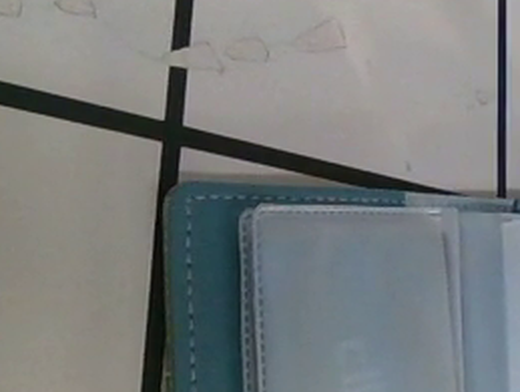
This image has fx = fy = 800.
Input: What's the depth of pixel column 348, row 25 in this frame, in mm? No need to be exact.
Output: approximately 180 millimeters
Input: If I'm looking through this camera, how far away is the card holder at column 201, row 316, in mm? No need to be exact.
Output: approximately 145 millimeters
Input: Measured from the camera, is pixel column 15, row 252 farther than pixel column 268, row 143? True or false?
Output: false
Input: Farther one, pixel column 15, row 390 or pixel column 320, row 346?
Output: pixel column 320, row 346
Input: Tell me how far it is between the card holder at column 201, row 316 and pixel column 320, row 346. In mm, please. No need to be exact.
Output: approximately 25 millimeters
